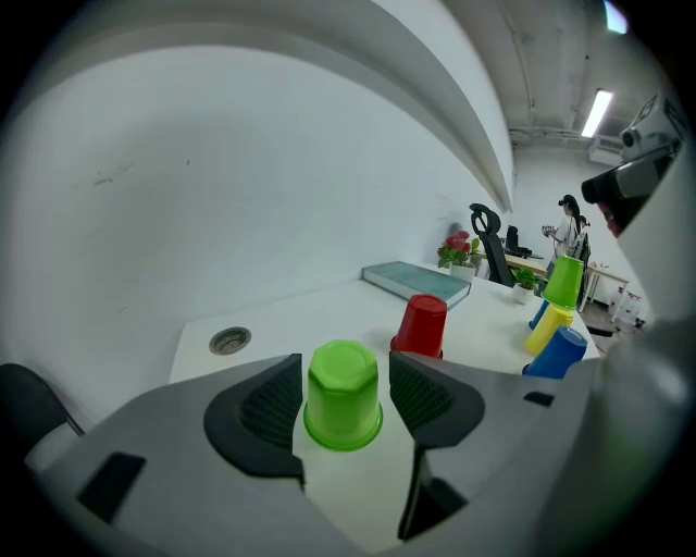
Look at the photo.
Prompt: I'd like the distance from the camera to pixel (388, 255).
(A) 52.8 cm
(B) 29.1 cm
(C) 173.8 cm
(D) 95.8 cm
Response: A

Prompt: Measure the straight-line distance from pixel (269, 217) to pixel (230, 227).
(A) 7.5 cm
(B) 4.2 cm
(C) 2.4 cm
(D) 1.3 cm
Response: A

Prompt: Camera-to-pixel (405, 169) range?
(A) 81.2 cm
(B) 47.0 cm
Response: B

Prompt: How far off is pixel (230, 227) from whoever took this picture?
(A) 54.4 cm
(B) 25.1 cm
Response: B

Prompt: Pixel (374, 173) further away than pixel (269, 217)?
(A) Yes
(B) No
Response: A

Prompt: what's the gap in depth from pixel (208, 239) to pixel (270, 270)
(A) 17.2 cm
(B) 4.3 cm
(C) 2.2 cm
(D) 8.6 cm
Response: D

